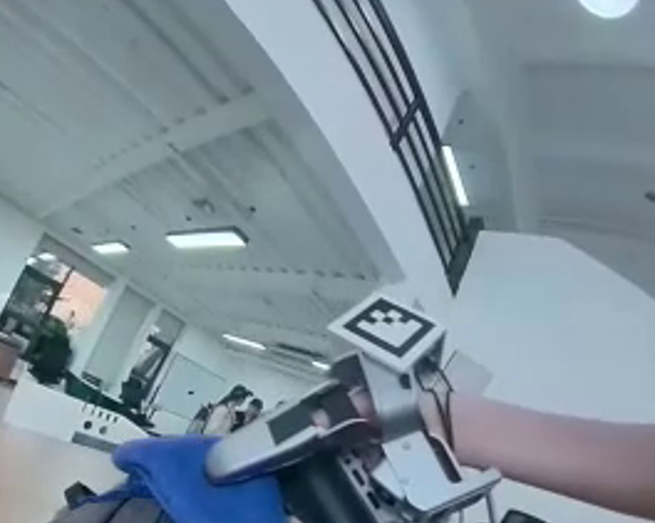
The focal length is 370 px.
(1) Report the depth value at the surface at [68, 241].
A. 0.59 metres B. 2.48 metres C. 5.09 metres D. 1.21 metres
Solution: C.
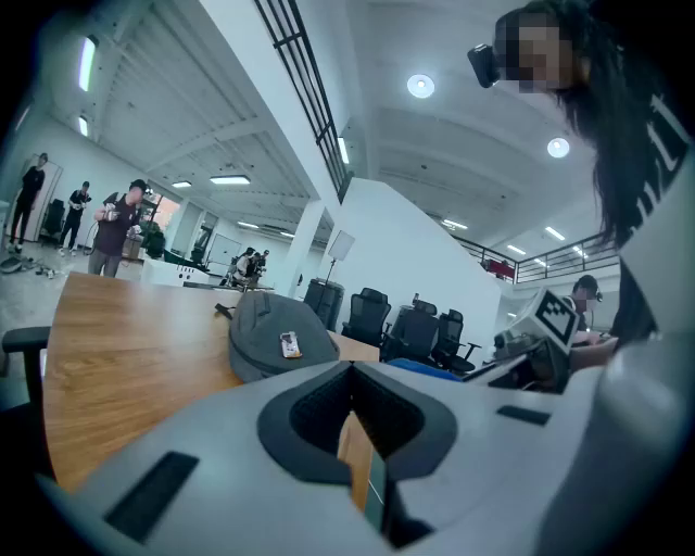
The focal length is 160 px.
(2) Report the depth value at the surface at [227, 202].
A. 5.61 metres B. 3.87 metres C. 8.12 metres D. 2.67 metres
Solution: B.
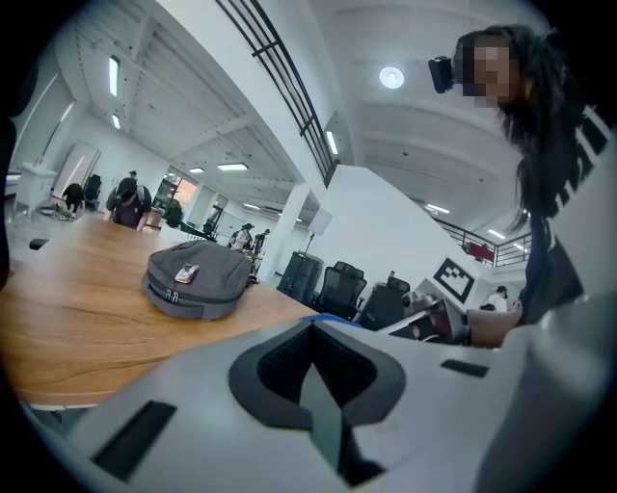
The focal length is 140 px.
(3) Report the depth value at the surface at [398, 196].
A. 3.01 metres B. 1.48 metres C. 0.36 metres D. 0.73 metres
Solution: A.
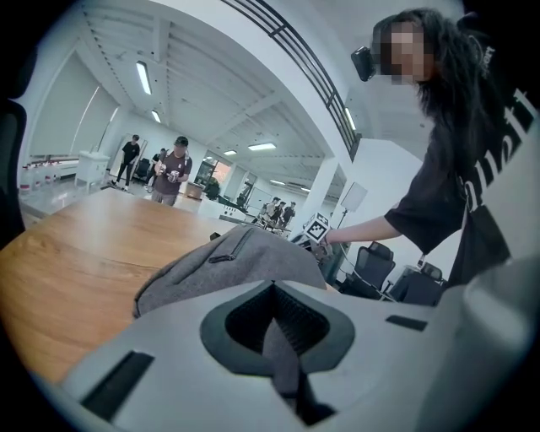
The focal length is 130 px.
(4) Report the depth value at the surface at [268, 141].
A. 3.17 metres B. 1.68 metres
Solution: A.
